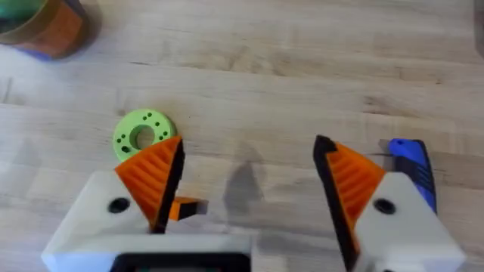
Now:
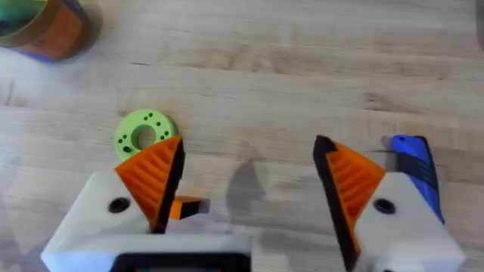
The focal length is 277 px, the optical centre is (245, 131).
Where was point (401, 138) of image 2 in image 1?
[399, 142]
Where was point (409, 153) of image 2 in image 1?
[407, 156]
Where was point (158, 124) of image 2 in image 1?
[157, 124]
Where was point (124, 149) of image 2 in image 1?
[122, 148]
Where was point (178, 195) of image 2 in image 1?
[177, 195]
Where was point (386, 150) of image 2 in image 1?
[383, 153]
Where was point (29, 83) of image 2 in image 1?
[28, 81]
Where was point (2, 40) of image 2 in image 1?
[1, 37]
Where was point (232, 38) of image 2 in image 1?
[232, 39]
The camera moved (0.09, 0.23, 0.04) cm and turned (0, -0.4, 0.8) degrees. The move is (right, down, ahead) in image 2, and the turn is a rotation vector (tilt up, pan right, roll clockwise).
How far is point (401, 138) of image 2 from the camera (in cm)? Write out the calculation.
In image 1: (399, 142)
Lens distortion: small
With the camera's turn undone = (399, 142) rotated by (0, 0.4, -0.8) degrees = (402, 140)
Disparity in y = 140 - 138 = 2 px, too small to triangulate
Depth ≈ 36.2 cm
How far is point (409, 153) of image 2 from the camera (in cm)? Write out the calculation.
In image 1: (407, 156)
Lens distortion: small
With the camera's turn undone = (407, 156) rotated by (0, 0.4, -0.8) degrees = (410, 154)
Disparity in x = 410 - 409 = 1 px, too small to triangulate
Depth ≈ 35.2 cm
